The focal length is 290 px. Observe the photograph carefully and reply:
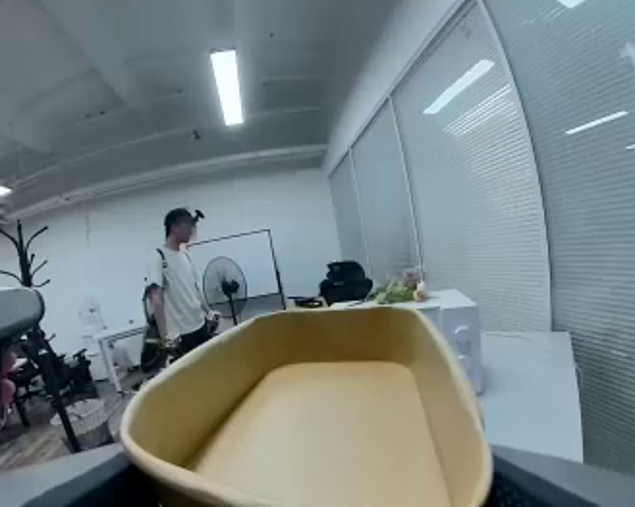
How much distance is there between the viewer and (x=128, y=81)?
3.233 metres

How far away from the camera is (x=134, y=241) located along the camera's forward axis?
14.433 feet

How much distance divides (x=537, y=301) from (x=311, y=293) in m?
3.743

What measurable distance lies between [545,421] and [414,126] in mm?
2151

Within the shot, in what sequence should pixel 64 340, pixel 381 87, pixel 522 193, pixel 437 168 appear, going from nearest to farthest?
pixel 522 193
pixel 437 168
pixel 381 87
pixel 64 340

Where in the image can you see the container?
(319, 444)

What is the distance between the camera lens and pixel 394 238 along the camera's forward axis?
2.841 metres

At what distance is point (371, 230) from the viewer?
3.379 meters

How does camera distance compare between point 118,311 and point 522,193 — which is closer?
point 522,193

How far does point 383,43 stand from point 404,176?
1.173 metres

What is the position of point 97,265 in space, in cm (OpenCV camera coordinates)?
(-373.1, 6.3, 425.8)

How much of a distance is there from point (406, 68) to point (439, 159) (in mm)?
758

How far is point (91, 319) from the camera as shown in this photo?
162.67 inches

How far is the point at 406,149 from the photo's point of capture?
2.358 m

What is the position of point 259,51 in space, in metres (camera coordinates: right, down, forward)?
(-0.687, -2.576, 3.392)

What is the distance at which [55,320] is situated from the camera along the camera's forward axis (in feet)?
13.119

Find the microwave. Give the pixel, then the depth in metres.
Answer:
[460, 332], 0.748 metres

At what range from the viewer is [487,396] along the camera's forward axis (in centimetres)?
72.3

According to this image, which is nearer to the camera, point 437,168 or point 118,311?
point 437,168
